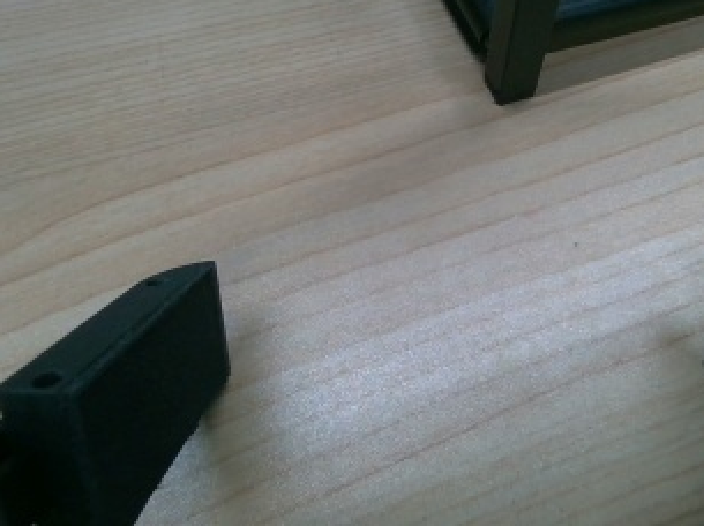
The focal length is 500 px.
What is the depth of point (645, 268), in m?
0.090
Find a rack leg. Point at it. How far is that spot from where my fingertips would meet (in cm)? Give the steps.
Where the fingertips would meet: pixel (458, 278), depth ~ 11.2 cm
Rack leg: pixel (518, 33), depth ~ 9.0 cm
Ahead = object depth - fingertip depth = 9.0 - 11.2 = -2.2 cm
Right of the fingertips ~ 0.9 cm
Down from the fingertips ~ -4.5 cm
Straight-line distance = sqrt(ahead**2 + right**2 + down**2) = sqrt((-2.2)**2 + 0.9**2 + (-4.5)**2) = 5.1 cm
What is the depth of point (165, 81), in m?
0.107
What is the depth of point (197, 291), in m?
0.064
